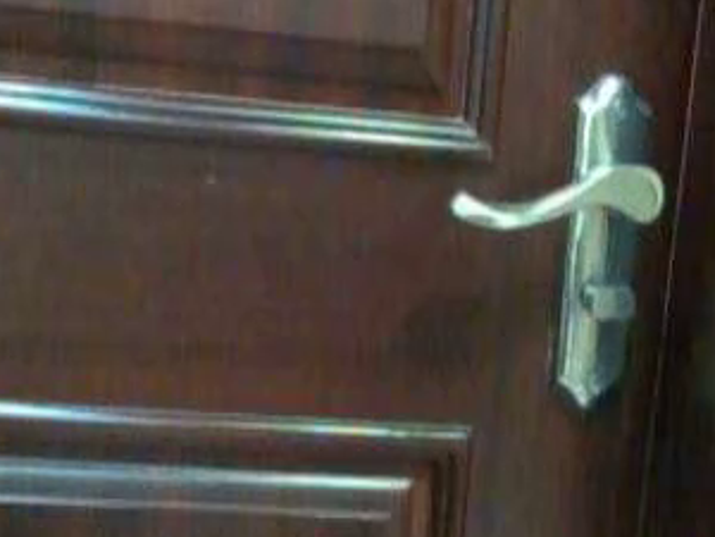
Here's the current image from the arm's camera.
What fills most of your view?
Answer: A dark brown paneled door
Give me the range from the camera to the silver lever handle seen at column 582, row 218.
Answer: 50.0 cm
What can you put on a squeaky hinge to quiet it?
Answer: A little oil
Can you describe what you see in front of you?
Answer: I see a close view of a dark brown door with raised molding around its panels. On the right side is a silvery metal plate with a curved lever handle and a small knob or latch turn below it. Light reflects off the glossy molding, and the image is a little blurry.
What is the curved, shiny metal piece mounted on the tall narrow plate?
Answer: A lever handle
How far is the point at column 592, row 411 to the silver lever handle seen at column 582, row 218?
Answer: 10.3 cm
